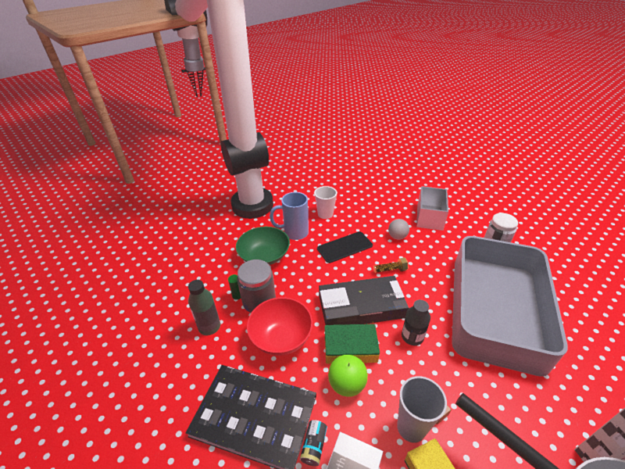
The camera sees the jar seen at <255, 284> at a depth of 783 mm.
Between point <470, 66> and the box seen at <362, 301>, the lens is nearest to the box seen at <362, 301>.
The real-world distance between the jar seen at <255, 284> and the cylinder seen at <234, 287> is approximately 93 mm.
